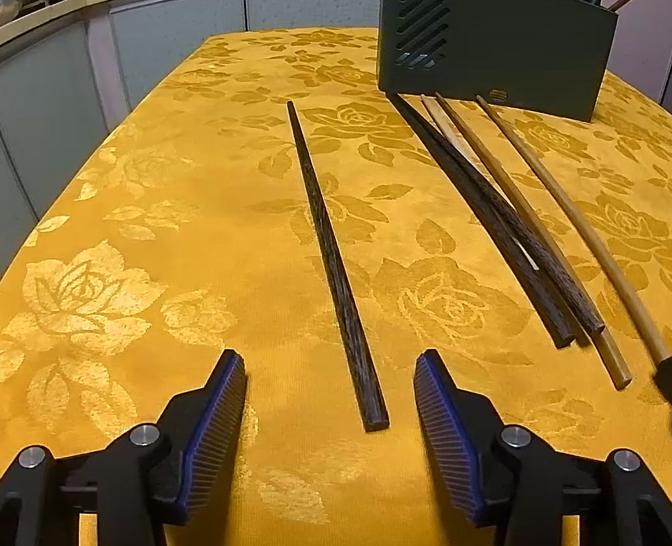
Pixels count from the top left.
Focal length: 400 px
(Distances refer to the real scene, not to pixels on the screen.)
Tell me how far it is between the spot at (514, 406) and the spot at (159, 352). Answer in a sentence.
The distance is about 12.5cm.

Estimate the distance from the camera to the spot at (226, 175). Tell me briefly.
Approximately 21.2cm.

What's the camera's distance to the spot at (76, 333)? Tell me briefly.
About 13.4cm.

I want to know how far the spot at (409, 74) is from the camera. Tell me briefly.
Roughly 29.6cm.

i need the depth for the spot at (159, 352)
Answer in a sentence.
That's 13.1cm.

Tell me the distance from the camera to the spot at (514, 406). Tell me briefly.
Depth: 11.9cm.

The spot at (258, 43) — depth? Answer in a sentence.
Its depth is about 43.7cm.

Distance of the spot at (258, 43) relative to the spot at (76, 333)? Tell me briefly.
approx 43.8cm

